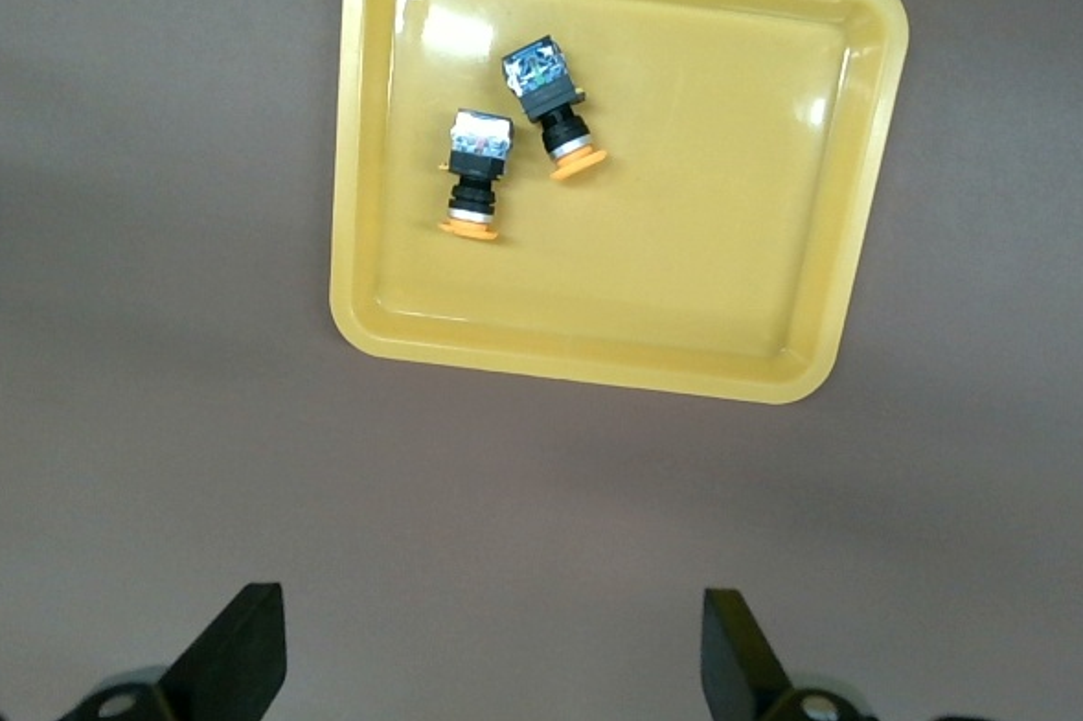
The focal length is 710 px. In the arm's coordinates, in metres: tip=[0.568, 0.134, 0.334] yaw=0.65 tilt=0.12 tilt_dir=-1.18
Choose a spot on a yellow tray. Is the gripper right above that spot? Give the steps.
Yellow tray: at (686, 267)
Spot straight below the gripper: (540, 320)
Gap right in the picture: about 0.099 m
Gap up in the picture: about 0.035 m
Picture right, in the arm's axes = (cos(yaw), sin(yaw)) = (cos(0.65), sin(0.65)) = (0.796, 0.605)
Picture up, in the arm's axes = (-sin(yaw), cos(yaw)) = (-0.605, 0.796)
Move = gap right * picture right + gap up * picture up = 0.099 * (0.796, 0.605) + 0.035 * (-0.605, 0.796) = (0.058, 0.088) m
Target = tip + move = (0.568, 0.134) + (0.058, 0.088) = (0.626, 0.222) m
Length of the move = sqrt(0.058^2 + 0.088^2) = 0.105 m
Lined up (within 0.02 m)? 0.105 >= 0.02, so no
